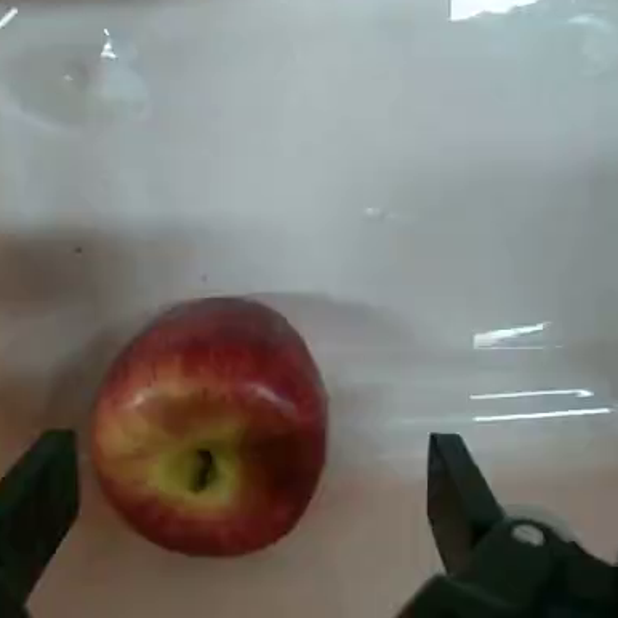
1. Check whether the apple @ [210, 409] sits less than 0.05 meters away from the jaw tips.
Yes.
